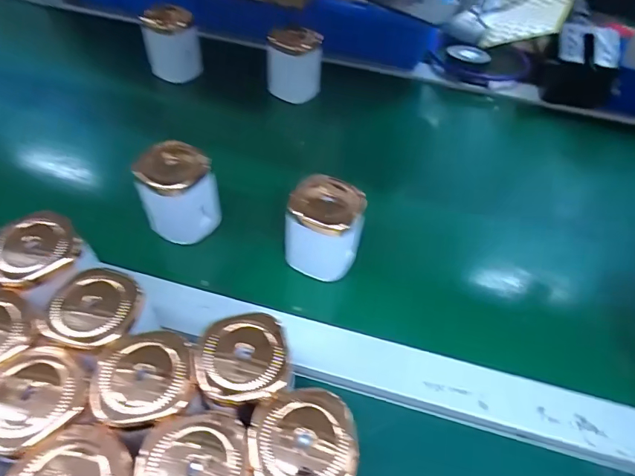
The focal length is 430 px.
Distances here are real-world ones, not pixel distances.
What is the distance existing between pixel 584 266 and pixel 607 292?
0.175 feet

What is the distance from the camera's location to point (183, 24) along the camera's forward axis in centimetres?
55.0

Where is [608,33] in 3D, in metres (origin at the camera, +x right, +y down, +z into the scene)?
(0.371, -0.261, 0.545)

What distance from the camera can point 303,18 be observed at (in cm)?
54.7

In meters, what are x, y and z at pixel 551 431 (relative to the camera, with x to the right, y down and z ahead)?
(0.164, 0.136, 0.301)

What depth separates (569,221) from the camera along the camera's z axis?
71.8 centimetres

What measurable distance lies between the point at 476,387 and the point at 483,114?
0.512 m

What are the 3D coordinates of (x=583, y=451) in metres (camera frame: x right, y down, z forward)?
(0.185, 0.148, 0.298)

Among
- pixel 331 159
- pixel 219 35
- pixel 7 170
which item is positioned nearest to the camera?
pixel 219 35

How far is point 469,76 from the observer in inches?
23.44

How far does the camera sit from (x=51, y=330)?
0.253m

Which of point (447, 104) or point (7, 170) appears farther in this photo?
point (7, 170)

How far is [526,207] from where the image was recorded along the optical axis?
742mm

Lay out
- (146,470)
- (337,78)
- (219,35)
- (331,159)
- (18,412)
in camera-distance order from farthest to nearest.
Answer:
(331,159), (337,78), (219,35), (18,412), (146,470)

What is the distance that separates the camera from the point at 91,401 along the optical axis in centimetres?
23.1

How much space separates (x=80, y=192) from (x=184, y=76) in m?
0.552

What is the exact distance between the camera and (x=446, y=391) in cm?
31.4

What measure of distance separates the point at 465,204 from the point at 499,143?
11.8 cm

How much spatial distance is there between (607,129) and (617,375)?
0.395m

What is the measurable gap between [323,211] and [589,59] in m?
0.438

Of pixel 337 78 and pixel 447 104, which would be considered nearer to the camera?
pixel 337 78

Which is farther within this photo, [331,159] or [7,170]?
[7,170]

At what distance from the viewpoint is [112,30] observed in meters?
0.914
